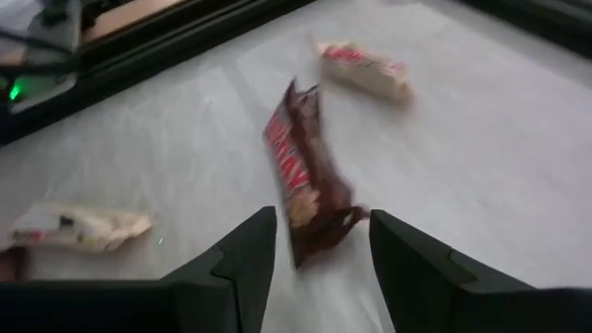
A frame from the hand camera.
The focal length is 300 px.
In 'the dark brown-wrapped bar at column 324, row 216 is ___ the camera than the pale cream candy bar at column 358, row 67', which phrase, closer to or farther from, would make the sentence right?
Closer to.

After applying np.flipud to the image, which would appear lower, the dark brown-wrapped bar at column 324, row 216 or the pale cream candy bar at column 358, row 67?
The pale cream candy bar.

